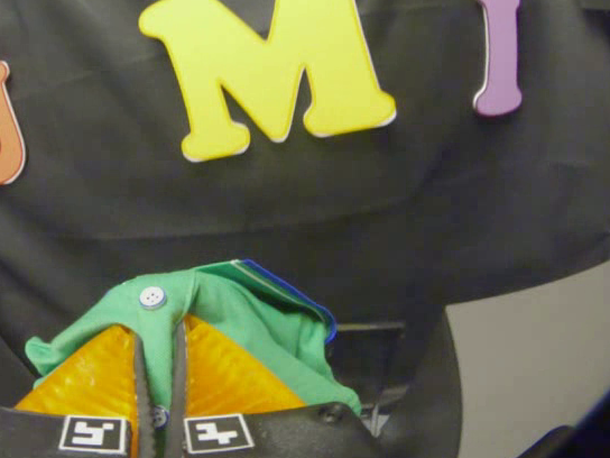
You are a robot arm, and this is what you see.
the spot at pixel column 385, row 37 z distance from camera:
48.9 cm
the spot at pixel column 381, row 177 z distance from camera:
63.5 cm
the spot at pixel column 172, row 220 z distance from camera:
64.7 cm
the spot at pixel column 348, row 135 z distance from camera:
58.1 cm
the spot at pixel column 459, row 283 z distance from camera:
80.4 cm
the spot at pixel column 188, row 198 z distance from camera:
62.2 cm
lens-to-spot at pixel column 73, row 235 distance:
65.0 cm
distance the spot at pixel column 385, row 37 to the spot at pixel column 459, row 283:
62.0 cm
